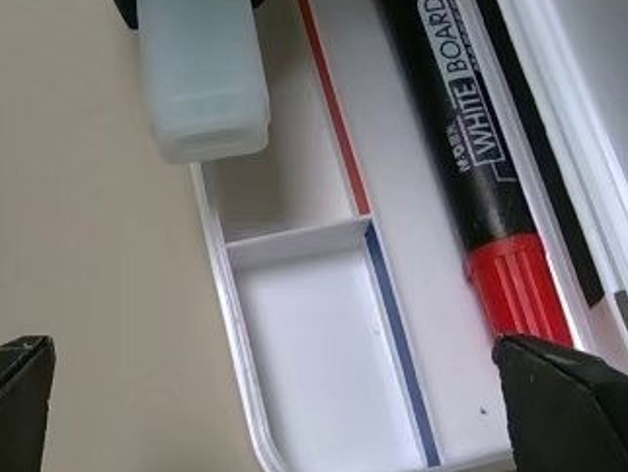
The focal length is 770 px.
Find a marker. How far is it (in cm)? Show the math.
Position in the image: (506, 256)
Endpoints: (431, 154), (502, 130)
Size in pixels = sqrt((502 - 431)^2 + (154 - 130)^2) = 75 px
Actual size: about 1.7 cm
Distance from the camera = focal length * actual size / size in pixels = 770 * 1.7 / 75 = 17.5 cm
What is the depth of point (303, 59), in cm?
21.2
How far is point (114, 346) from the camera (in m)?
0.20
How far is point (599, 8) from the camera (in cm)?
17.5
